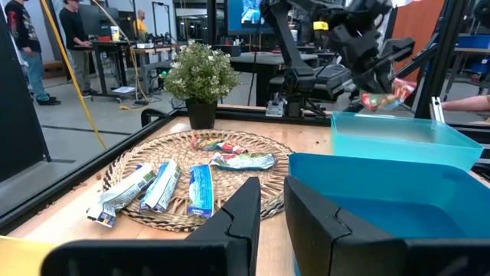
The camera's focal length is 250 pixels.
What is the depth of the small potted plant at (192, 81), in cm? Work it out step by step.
Physical size ≈ 14.0 cm
Edges: (171, 69), (222, 98)
Apparent size = √((222 - 171)² + (98 - 69)²) = 59 px
Depth = focal length · physical size / apparent size = 250 · 14.0 / 59 = 59.3 cm
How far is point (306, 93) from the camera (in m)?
0.74
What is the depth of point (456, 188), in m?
0.36
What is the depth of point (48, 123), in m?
3.20
